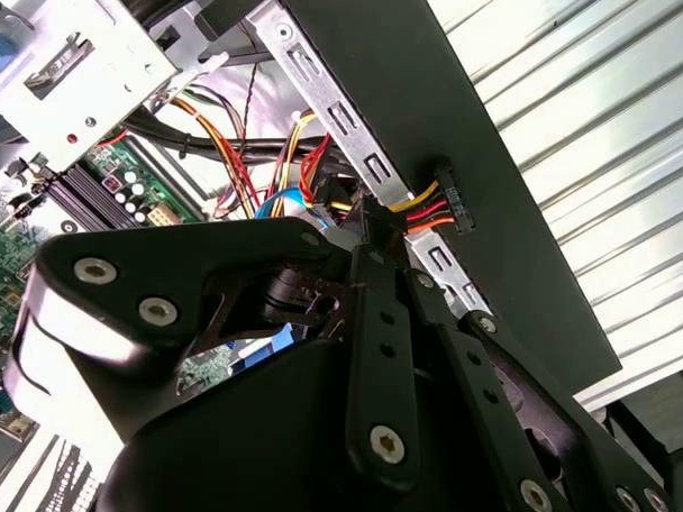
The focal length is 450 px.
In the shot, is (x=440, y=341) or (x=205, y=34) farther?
(x=205, y=34)

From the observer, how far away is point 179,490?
0.053 m

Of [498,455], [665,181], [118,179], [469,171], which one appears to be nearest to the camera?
[498,455]

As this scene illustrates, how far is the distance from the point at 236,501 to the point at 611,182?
15.37 inches

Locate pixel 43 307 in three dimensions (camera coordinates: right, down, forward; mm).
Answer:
(-46, 8, 67)

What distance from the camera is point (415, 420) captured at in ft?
0.233

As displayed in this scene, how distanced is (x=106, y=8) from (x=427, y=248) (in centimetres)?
14.2

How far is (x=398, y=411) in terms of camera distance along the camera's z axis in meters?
0.071

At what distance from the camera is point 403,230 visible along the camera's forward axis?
0.154 metres

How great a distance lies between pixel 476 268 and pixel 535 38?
20.9cm

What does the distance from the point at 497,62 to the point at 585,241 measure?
0.176m

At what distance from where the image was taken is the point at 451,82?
148mm

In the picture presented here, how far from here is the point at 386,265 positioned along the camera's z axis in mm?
121

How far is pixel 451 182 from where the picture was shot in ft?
0.494

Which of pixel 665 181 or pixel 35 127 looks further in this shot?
pixel 665 181

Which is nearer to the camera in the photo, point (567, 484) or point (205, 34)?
point (567, 484)

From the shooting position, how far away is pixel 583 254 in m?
0.387

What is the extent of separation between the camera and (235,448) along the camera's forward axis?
0.061 meters

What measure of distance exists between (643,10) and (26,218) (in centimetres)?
46.4

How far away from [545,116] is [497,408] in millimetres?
306

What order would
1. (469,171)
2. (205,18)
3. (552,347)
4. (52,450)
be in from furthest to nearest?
(52,450) → (552,347) → (469,171) → (205,18)

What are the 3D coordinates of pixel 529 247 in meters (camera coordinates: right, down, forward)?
(0.077, -0.003, 0.180)

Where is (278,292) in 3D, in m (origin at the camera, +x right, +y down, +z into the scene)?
(-0.016, 0.009, 0.110)
